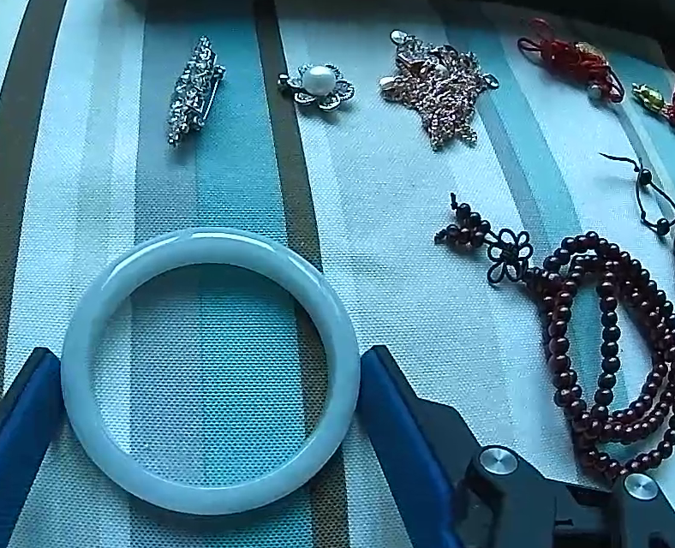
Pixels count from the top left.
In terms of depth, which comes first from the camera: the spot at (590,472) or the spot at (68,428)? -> spot at (68,428)
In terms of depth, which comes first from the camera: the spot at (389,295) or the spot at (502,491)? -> spot at (502,491)
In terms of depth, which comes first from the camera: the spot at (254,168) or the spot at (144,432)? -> spot at (144,432)
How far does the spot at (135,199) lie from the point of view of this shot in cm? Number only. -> 13.5
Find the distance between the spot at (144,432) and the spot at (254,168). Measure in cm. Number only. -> 7.9
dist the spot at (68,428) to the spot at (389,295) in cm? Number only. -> 8.7
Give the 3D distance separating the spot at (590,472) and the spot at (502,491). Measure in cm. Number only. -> 7.7
